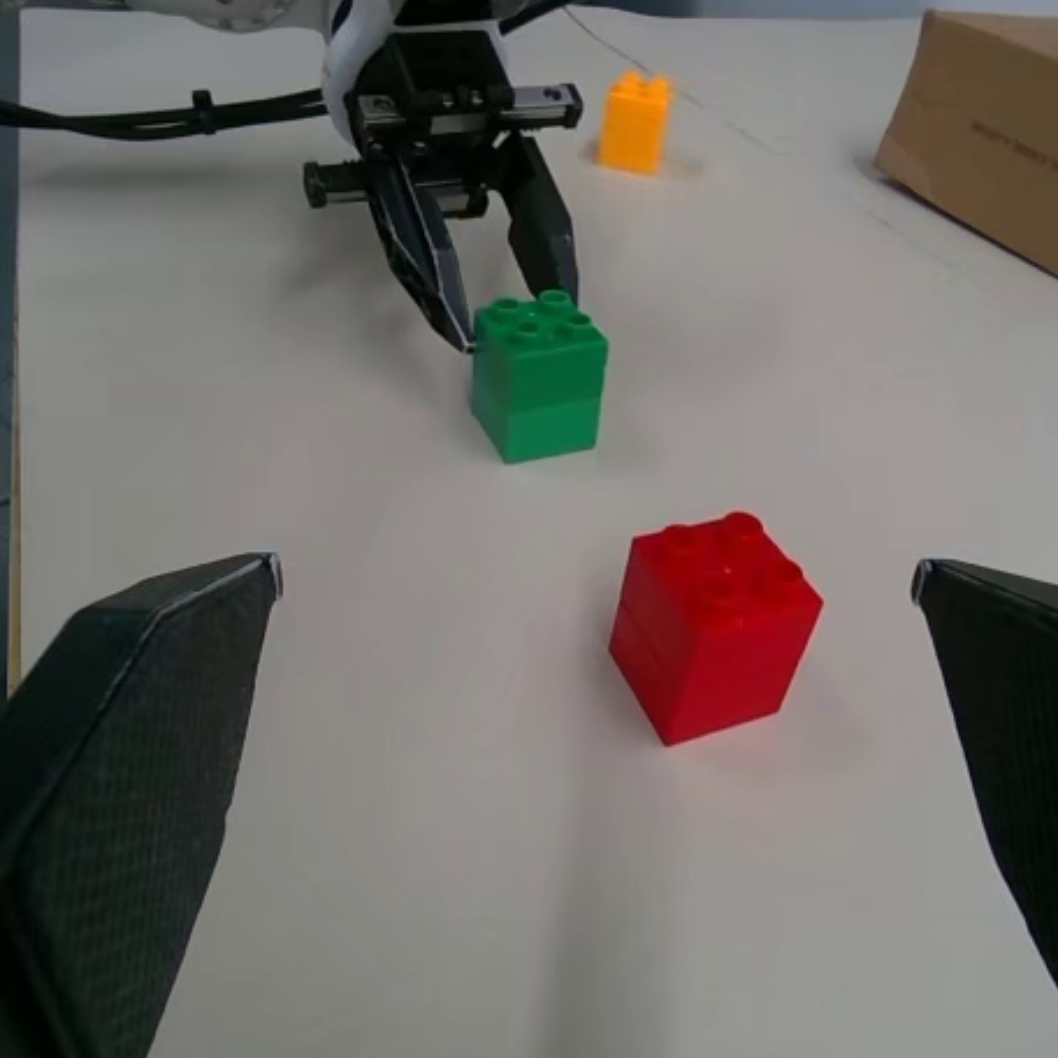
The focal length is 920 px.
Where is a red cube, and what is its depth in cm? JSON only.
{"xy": [718, 618], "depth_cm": 18.2}
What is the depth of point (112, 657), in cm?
6.7
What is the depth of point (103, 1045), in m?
0.061
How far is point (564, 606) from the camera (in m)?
0.229
